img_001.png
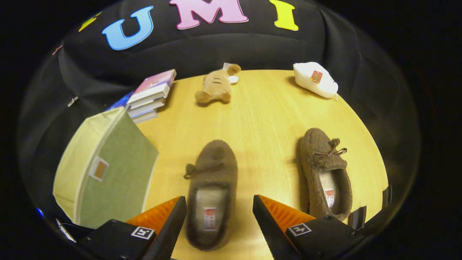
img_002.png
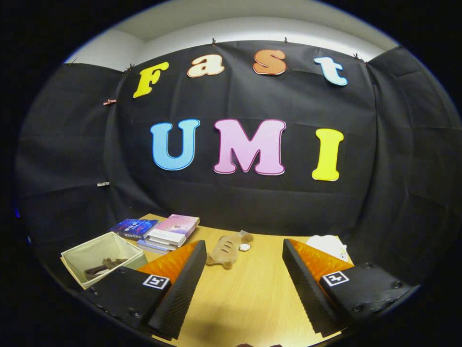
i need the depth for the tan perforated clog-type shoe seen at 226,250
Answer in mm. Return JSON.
{"answer_mm": 512}
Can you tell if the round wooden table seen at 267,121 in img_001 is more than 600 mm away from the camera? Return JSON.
{"answer": false}
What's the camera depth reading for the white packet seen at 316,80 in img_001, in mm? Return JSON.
{"answer_mm": 379}
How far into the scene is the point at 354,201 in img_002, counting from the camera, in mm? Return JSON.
{"answer_mm": 703}
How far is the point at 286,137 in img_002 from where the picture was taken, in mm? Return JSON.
{"answer_mm": 732}
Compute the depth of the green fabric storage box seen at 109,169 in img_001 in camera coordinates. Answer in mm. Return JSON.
{"answer_mm": 153}
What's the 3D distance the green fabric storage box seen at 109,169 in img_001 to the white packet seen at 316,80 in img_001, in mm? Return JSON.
{"answer_mm": 611}
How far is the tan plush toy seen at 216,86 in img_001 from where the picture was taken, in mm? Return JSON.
{"answer_mm": 439}
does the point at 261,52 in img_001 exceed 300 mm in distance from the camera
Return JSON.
{"answer": true}
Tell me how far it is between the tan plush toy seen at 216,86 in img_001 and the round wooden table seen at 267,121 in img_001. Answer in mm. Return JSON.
{"answer_mm": 211}
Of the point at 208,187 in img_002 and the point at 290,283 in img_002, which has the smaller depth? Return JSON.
{"answer": "point at 290,283 in img_002"}
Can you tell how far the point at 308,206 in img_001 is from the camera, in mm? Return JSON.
{"answer_mm": 187}
